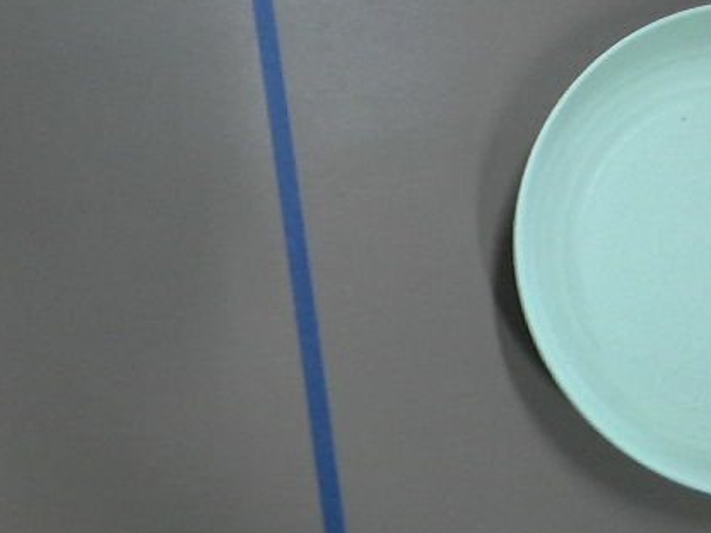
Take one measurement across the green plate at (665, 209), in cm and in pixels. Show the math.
True size ≈ 21.7 cm
Edges: (664, 17), (664, 475)
Apparent size = 475 - 17 = 458 px
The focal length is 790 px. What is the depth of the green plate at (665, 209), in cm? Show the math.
Depth = focal length * true size / apparent size = 790 * 21.7 / 458 = 37.4 cm
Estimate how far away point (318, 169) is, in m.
0.394
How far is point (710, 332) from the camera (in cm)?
38.3
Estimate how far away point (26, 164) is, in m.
0.393
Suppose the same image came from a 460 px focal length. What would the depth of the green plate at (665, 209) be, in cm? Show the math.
Depth = focal length * true size / apparent size = 460 * 21.7 / 458 = 21.8 cm
